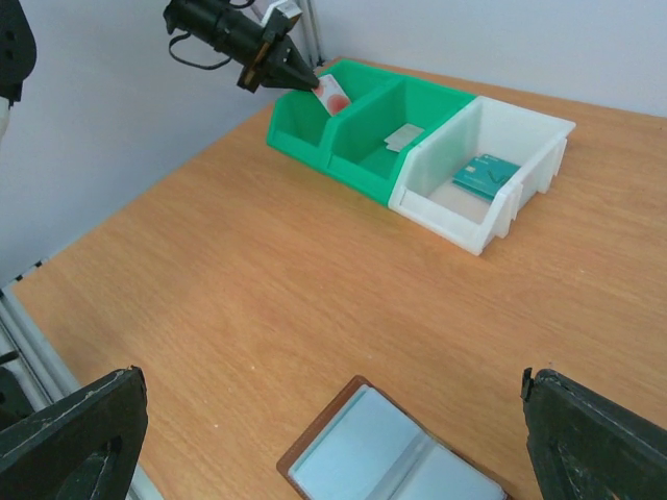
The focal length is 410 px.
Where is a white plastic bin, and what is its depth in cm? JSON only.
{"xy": [526, 138], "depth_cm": 48.3}
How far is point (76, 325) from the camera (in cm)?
47.6
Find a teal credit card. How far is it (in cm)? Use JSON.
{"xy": [487, 172], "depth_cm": 51.3}
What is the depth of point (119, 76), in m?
0.610
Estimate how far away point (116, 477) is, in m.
0.083
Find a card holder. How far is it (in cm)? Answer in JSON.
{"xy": [365, 450], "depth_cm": 31.8}
